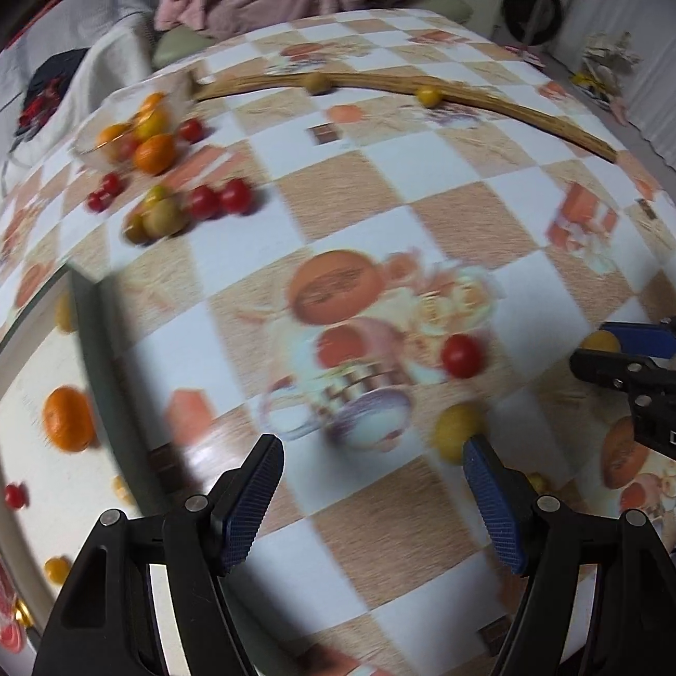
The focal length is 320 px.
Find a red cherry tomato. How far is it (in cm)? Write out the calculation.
Position in the image: (460, 355)
Endpoints: (451, 335), (472, 376)
Apparent span = sqrt((472 - 451)^2 + (376 - 335)^2) = 46 px
Real span ≈ 2.2 cm
Depth = focal length * real span / apparent span = 320 * 2.2 / 46 = 15.3 cm
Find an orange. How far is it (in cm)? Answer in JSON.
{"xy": [154, 156], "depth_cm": 16.7}
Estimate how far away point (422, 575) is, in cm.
13.3
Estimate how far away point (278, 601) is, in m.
0.125
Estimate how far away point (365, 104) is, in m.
0.213
